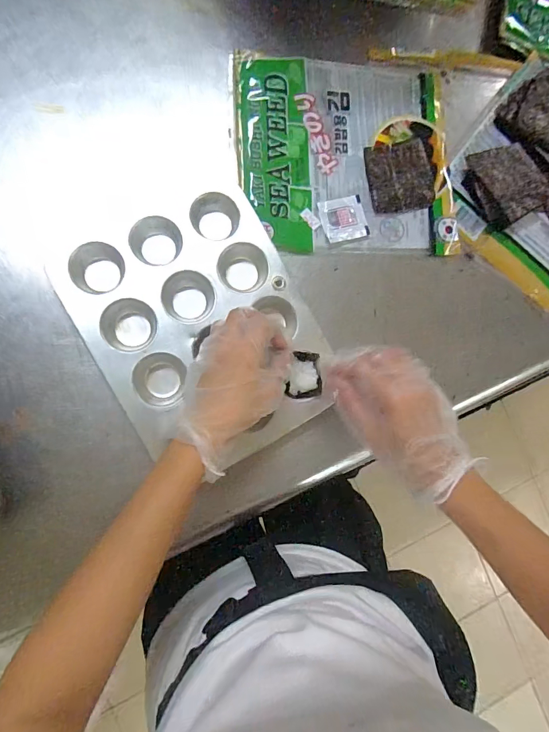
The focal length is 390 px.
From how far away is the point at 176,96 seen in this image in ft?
1.240

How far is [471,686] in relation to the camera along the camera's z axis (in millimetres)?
363

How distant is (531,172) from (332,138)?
0.696 feet

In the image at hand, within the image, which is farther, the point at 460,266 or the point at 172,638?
the point at 460,266

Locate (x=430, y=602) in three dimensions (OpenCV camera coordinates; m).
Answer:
(0.164, 0.249, 0.411)

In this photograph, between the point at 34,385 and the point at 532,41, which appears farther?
the point at 532,41

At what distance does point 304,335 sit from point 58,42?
0.350m

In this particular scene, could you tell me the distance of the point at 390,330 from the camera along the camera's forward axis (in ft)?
1.343

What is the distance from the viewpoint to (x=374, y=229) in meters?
0.406

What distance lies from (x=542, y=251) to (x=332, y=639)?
445 millimetres

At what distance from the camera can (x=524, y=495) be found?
137.4cm

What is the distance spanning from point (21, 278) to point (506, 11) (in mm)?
580

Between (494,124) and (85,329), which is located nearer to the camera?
(85,329)

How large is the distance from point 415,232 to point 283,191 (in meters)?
0.146

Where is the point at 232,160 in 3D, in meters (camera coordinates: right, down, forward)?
(-0.041, -0.201, 0.383)

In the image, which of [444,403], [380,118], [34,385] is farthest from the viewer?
[380,118]

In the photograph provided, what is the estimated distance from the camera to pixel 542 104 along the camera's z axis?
1.401ft

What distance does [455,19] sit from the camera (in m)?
0.423

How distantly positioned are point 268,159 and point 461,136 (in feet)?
0.720

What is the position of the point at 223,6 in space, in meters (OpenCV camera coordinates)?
(-0.050, -0.356, 0.386)

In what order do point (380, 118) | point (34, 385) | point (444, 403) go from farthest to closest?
point (380, 118) → point (34, 385) → point (444, 403)

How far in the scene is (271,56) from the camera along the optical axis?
386mm

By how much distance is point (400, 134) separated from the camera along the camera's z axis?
0.414m
